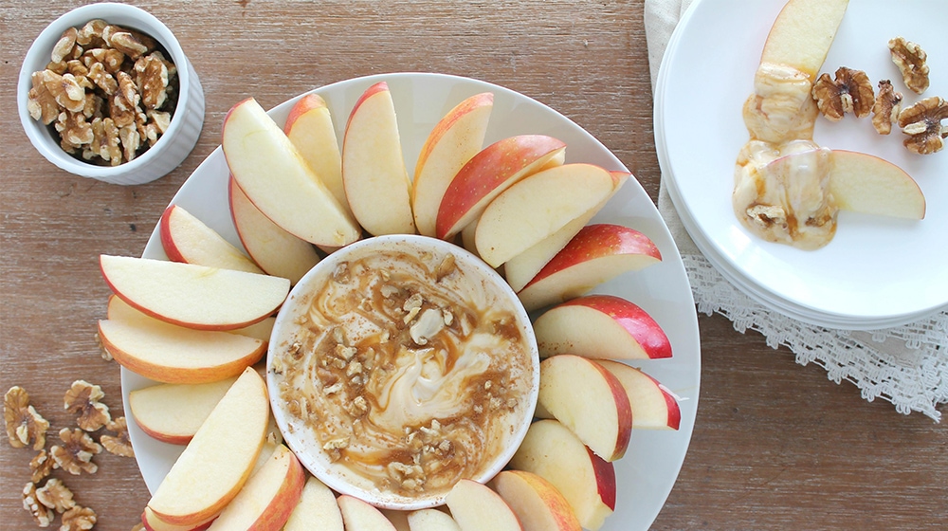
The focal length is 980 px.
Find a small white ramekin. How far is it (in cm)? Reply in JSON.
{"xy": [293, 328], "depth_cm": 40.3}
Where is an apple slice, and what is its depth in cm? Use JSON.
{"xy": [194, 292], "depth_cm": 38.3}
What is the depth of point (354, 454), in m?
0.411
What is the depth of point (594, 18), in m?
0.454
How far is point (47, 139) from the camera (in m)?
0.426
